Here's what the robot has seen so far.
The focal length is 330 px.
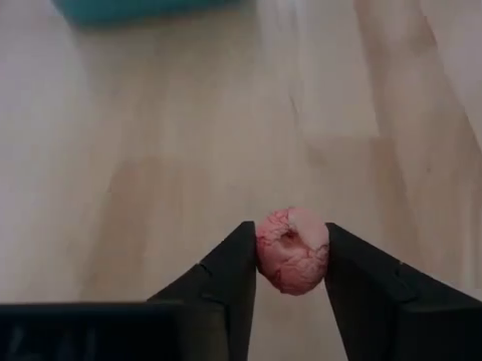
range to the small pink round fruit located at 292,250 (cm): 9.1
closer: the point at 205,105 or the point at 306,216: point at 306,216
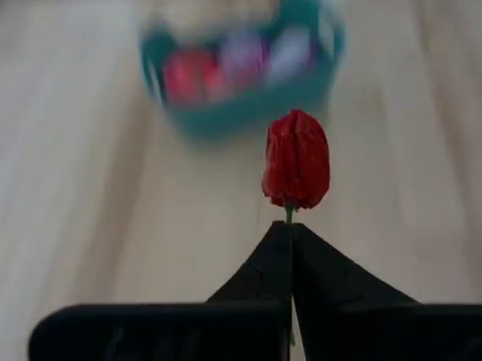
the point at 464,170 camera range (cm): 23.4
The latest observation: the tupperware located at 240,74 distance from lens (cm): 24.9
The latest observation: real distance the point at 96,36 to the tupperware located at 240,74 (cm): 22.8
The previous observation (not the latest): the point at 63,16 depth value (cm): 21.6
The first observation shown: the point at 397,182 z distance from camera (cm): 15.9
